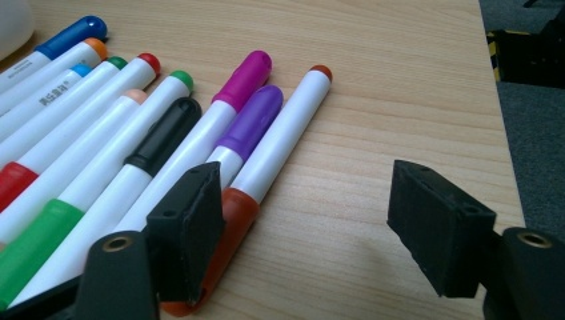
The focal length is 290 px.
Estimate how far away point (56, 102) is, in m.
0.152
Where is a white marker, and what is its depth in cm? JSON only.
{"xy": [37, 127], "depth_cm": 14.4}
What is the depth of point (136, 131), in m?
0.137
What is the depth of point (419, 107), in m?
0.160
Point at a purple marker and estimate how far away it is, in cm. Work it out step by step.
Pixel: (237, 142)
Edge pixels: (231, 125), (257, 143)
Apparent size = √((257 - 231)² + (143 - 125)²) = 32 px
Actual size ≈ 1.5 cm
Distance from the camera = focal length × actual size / apparent size = 290 × 1.5 / 32 = 13.6 cm
